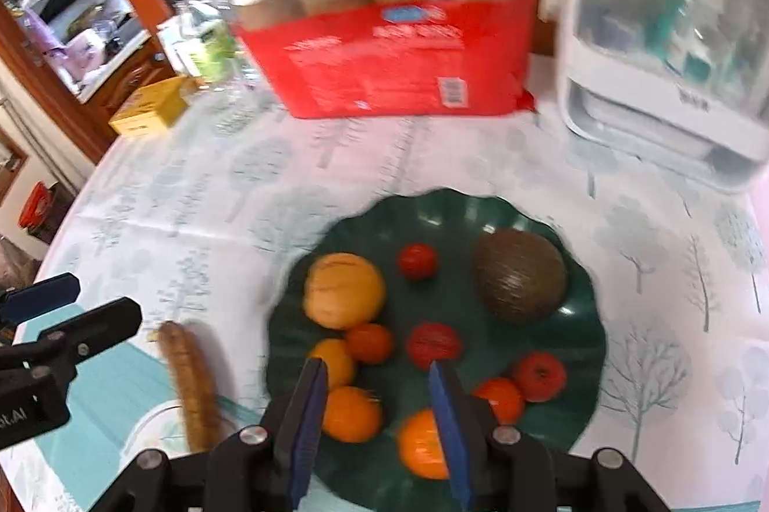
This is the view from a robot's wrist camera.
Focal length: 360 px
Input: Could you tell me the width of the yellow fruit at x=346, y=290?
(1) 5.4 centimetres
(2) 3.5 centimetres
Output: 1
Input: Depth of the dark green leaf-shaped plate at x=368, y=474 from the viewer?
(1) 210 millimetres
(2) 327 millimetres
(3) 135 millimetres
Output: 1
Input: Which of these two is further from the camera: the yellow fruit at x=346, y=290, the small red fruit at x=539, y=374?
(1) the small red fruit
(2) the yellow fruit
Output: 2
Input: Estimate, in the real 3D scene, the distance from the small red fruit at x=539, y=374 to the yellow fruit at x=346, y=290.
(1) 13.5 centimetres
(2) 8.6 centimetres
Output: 1
